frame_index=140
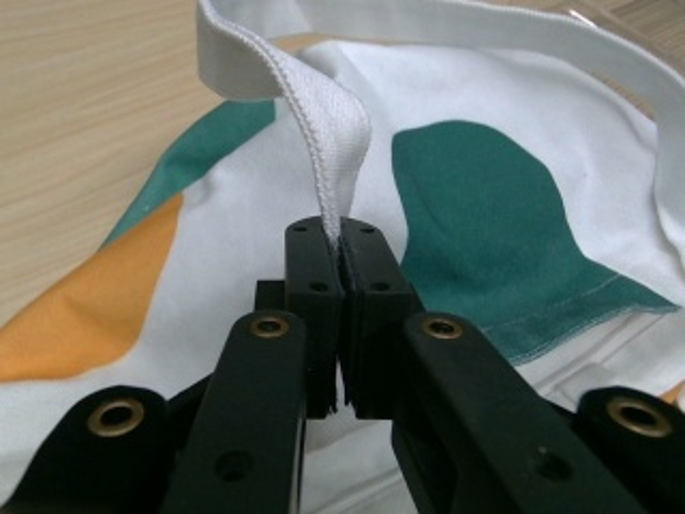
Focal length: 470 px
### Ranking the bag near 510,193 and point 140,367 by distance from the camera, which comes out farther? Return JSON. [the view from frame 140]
{"estimate": "bag near 510,193"}

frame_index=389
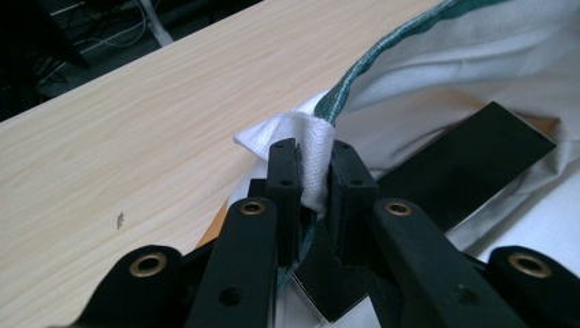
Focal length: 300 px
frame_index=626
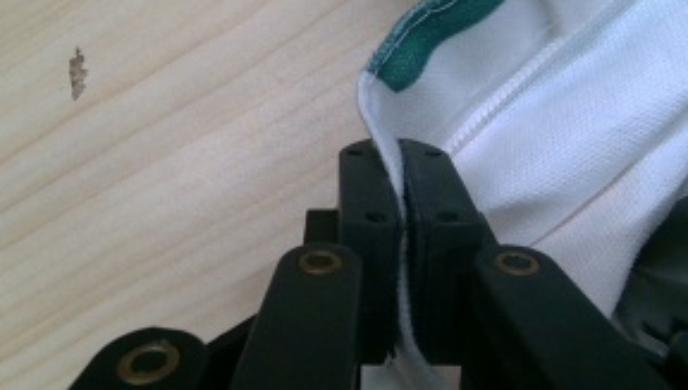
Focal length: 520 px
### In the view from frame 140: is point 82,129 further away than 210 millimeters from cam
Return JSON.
{"estimate": true}

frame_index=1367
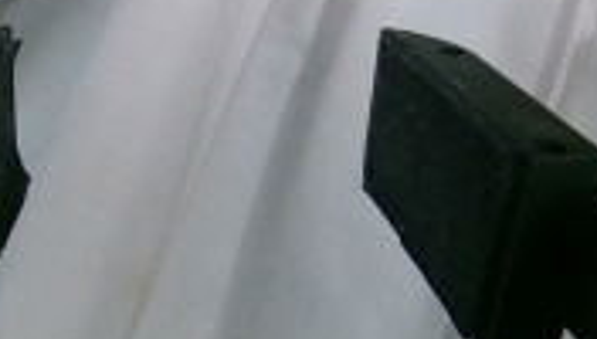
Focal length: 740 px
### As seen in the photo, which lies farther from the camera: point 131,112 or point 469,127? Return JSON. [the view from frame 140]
{"estimate": "point 131,112"}

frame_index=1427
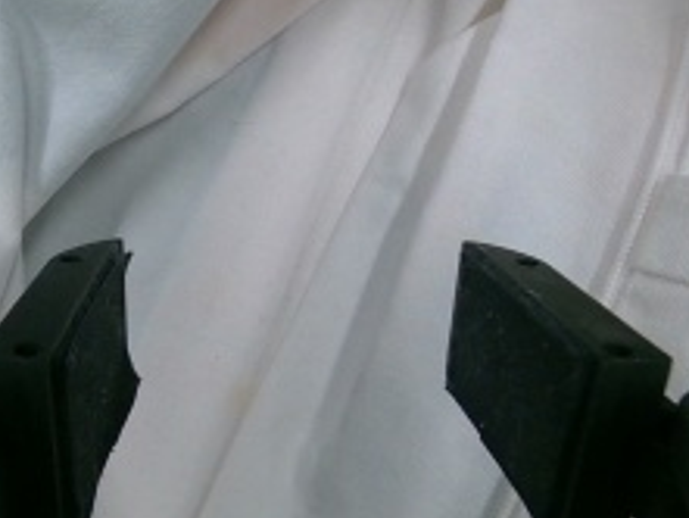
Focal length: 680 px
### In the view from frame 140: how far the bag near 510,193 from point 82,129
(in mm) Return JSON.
{"estimate_mm": 251}

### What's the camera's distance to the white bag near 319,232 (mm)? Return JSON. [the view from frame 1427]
{"estimate_mm": 207}

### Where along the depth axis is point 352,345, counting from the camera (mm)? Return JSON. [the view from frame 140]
{"estimate_mm": 88}

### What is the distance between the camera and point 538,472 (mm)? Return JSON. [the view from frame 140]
{"estimate_mm": 52}

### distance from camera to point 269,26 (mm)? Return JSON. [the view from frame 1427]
{"estimate_mm": 222}

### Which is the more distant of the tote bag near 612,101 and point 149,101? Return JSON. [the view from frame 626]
{"estimate": "point 149,101"}

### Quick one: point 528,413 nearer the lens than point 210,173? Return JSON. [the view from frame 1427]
{"estimate": true}

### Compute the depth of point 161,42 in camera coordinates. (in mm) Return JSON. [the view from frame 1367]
{"estimate_mm": 204}

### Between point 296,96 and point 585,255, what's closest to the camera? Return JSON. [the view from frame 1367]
{"estimate": "point 585,255"}

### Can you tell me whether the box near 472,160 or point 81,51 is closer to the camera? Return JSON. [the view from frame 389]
{"estimate": "box near 472,160"}

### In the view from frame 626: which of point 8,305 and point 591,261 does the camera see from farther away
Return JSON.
{"estimate": "point 8,305"}

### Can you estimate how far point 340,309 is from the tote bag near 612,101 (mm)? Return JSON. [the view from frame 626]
{"estimate_mm": 73}

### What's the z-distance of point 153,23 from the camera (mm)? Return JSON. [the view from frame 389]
{"estimate_mm": 1453}

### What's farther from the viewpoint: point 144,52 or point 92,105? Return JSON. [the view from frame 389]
{"estimate": "point 144,52"}

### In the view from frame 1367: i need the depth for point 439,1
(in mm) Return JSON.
{"estimate_mm": 182}

